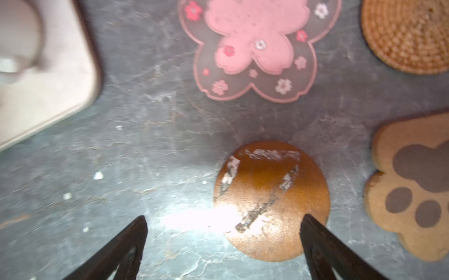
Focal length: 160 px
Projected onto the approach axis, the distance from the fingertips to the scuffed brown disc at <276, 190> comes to 0.05 m.
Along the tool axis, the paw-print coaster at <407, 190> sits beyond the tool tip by 0.04 m.
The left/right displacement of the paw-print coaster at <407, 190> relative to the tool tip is 0.17 m right.
